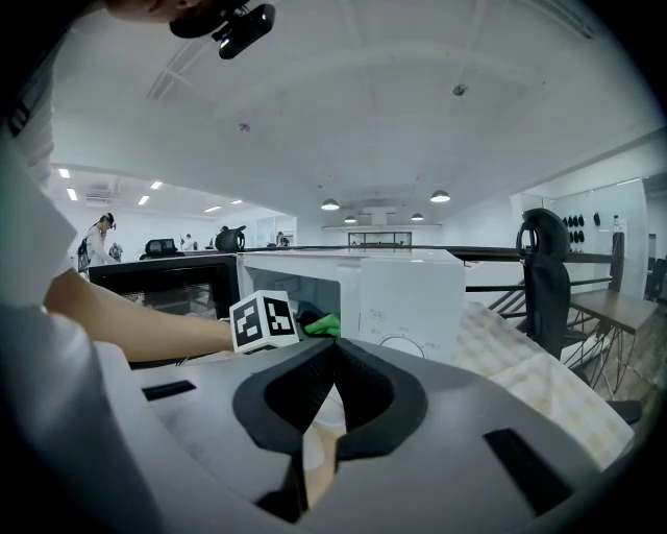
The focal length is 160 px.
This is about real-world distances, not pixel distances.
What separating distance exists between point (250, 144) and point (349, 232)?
5423 millimetres

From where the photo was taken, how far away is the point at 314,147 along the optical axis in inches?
120.12

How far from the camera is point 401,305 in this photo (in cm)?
12.0

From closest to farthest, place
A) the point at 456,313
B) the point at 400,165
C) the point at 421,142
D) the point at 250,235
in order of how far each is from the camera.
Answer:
the point at 456,313 → the point at 421,142 → the point at 400,165 → the point at 250,235

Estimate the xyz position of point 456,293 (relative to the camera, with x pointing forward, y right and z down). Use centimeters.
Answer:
(9.8, 8.9, 2.2)

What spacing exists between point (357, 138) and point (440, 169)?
2.474m

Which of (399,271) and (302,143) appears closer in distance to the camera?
(399,271)

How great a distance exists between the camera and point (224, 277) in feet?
1.146

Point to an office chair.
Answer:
(543, 272)

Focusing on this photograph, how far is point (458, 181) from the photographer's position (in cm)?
363.5

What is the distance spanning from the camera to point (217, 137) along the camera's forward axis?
186.9cm

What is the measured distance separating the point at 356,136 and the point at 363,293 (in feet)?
12.854

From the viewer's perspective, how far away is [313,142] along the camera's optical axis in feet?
9.514

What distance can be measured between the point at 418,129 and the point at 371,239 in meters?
4.986

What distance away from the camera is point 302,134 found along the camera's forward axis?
263.1cm

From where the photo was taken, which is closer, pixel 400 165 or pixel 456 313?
pixel 456 313

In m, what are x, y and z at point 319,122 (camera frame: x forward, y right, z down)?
(2.427, -0.302, -2.707)

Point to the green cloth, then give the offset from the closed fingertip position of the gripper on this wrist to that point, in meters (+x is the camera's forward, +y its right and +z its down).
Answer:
(323, 325), offset (0.188, -0.016, 0.070)

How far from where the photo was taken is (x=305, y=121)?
92.37 inches
